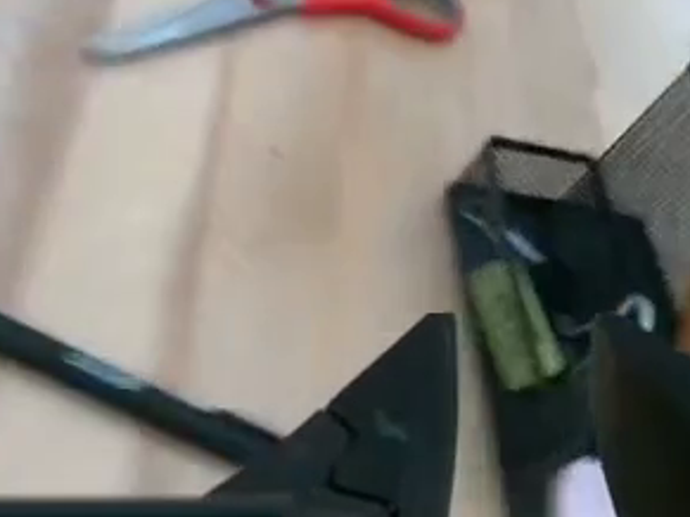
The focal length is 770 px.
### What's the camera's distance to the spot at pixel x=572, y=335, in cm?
26 cm

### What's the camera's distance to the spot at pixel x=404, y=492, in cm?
6 cm

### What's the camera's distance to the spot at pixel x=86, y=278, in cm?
24 cm

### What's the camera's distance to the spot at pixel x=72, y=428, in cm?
22 cm

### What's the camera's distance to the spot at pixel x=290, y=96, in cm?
31 cm

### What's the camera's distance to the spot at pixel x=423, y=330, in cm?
10 cm

